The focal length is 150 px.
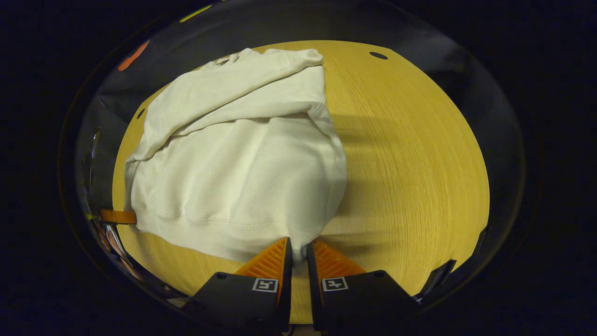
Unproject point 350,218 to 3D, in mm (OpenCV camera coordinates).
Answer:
(55, 57, 146)

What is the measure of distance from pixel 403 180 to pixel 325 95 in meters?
0.175

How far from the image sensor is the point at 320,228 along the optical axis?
13.7cm

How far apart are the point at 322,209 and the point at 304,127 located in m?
0.108

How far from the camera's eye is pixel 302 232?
131 mm

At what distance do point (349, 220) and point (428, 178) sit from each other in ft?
0.438

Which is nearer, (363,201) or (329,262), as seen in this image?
(329,262)

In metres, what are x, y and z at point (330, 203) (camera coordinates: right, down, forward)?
(0.032, 0.037, 0.148)

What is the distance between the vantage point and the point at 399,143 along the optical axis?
0.167m

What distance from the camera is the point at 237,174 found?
0.160 m

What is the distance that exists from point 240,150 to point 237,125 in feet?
0.136

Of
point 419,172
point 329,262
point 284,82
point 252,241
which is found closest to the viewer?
point 329,262

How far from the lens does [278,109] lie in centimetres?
16.7

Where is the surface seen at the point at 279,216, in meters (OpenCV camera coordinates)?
(-0.019, 0.049, 0.137)

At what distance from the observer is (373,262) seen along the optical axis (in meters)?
0.126

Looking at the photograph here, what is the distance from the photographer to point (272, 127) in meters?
0.168

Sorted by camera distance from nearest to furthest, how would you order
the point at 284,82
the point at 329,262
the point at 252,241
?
the point at 329,262
the point at 252,241
the point at 284,82

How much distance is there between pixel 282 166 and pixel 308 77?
0.178m

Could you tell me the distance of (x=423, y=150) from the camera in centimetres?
16.1

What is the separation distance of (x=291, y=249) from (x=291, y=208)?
0.044 meters

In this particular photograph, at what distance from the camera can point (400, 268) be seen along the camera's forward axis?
117mm

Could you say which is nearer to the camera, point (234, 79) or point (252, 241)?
point (252, 241)

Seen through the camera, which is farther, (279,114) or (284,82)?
(284,82)
